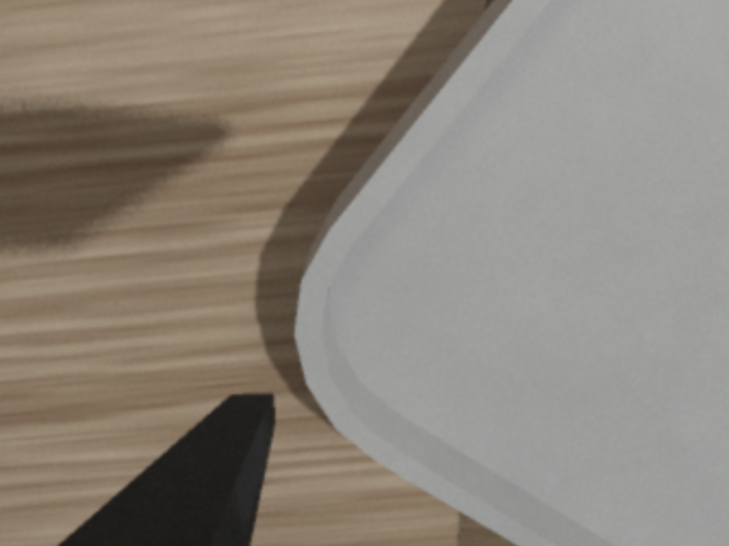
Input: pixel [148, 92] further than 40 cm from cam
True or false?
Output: False
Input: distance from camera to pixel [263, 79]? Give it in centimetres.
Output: 29.2
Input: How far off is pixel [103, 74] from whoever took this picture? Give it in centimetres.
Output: 29.5
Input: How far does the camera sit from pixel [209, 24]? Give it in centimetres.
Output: 28.6
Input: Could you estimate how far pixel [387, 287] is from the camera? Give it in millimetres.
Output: 315
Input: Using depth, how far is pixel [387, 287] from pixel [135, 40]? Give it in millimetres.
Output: 96
